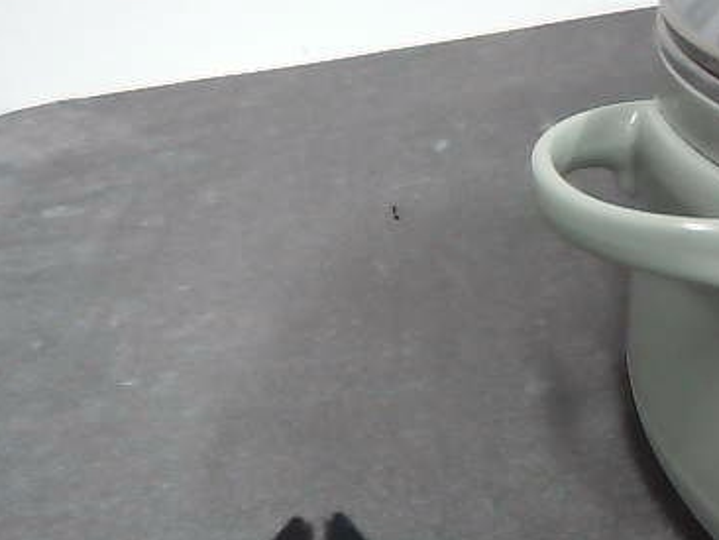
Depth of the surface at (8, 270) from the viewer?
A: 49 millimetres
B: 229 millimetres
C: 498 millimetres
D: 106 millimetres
C

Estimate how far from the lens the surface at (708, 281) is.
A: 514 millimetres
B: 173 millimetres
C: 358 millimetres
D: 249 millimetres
B

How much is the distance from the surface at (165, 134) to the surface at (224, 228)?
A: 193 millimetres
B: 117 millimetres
A

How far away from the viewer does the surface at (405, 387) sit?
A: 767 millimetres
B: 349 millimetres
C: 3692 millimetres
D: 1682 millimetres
B

